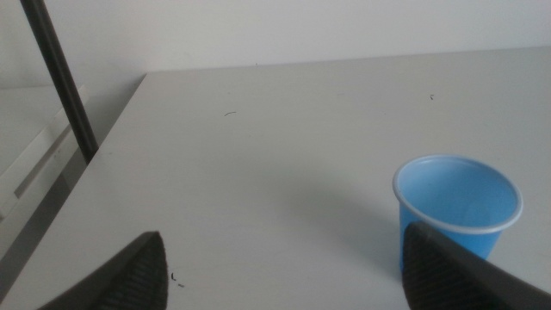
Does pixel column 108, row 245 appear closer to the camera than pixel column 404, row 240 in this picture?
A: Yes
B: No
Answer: B
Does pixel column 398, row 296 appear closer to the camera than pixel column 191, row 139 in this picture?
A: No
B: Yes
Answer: B
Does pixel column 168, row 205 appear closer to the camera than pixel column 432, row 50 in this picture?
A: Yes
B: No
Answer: A
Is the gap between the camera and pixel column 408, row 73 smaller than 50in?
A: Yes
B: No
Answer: A
